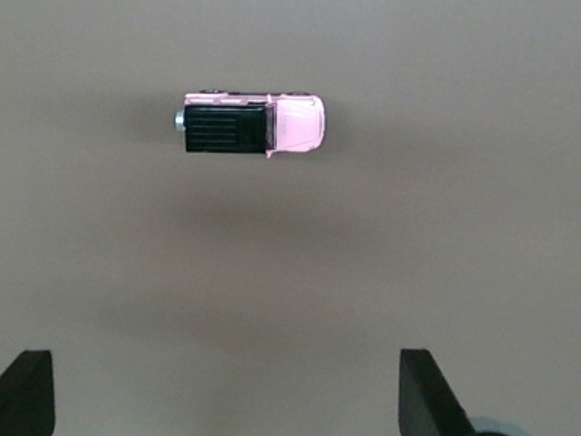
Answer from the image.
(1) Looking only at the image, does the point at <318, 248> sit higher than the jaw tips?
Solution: yes
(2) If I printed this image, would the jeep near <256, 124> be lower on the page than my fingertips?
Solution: no
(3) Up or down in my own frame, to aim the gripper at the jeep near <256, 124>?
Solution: up
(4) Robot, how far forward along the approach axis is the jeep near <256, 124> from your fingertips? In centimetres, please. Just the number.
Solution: 35.0
